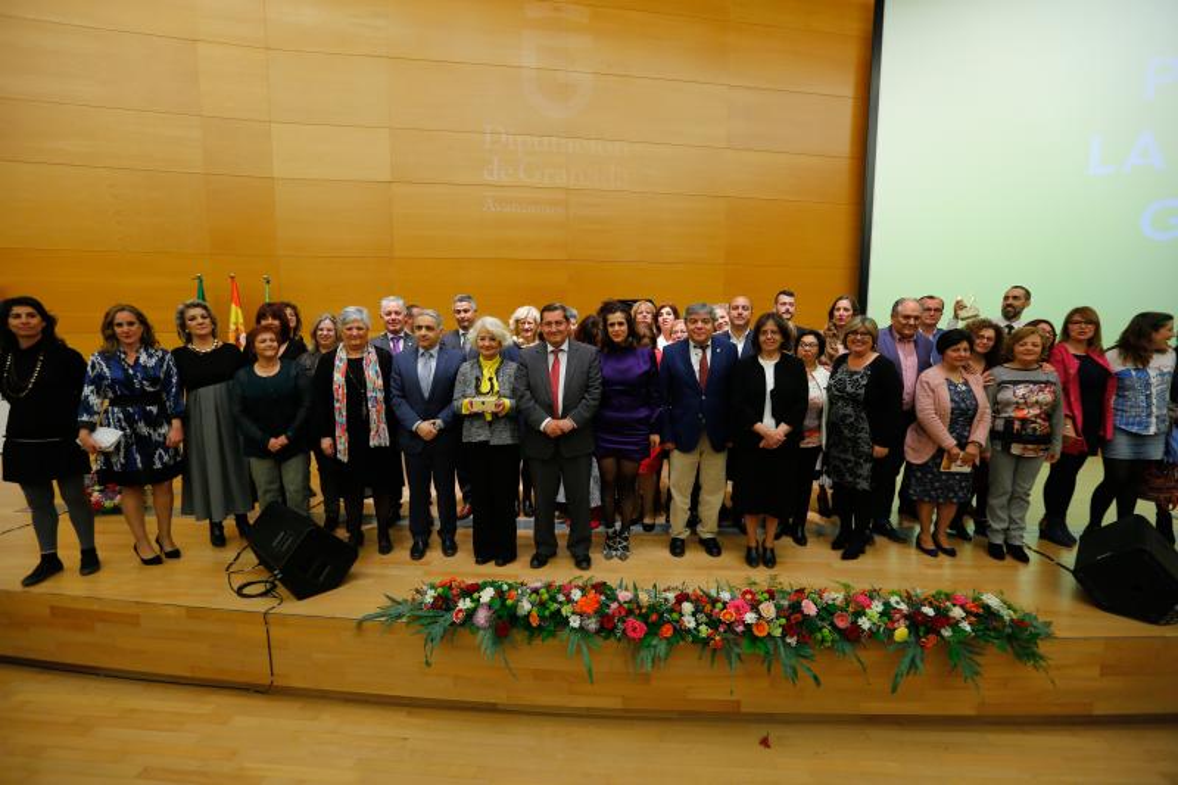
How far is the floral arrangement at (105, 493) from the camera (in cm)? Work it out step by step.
Edge pixels: (94, 473), (94, 514)
Actual size ≈ 27.6 cm
Size in pixels = 514 - 473 = 41 px
Focal length ≈ 520 px
Distance from the camera = focal length · actual size / size in pixels = 520 · 27.6 / 41 = 350.0 cm
